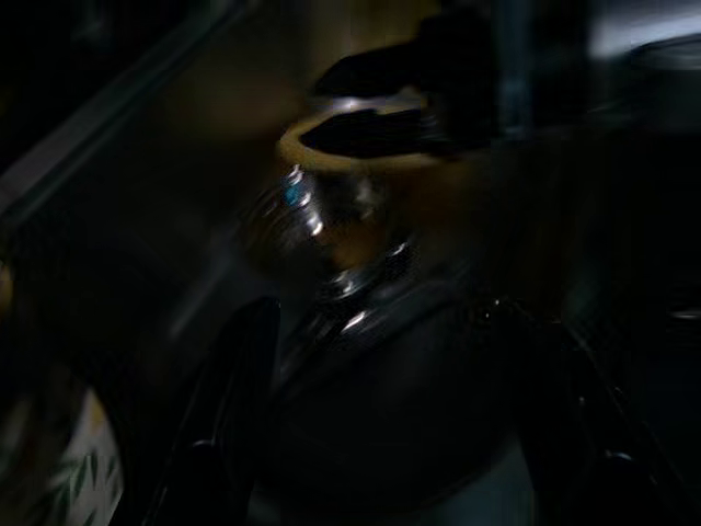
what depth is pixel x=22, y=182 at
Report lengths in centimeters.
32.4

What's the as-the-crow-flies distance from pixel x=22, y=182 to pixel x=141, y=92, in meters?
0.126

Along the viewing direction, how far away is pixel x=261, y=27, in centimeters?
47.4

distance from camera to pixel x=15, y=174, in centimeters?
32.4

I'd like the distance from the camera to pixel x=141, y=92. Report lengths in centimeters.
38.9

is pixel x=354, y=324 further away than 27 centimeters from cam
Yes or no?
Yes.

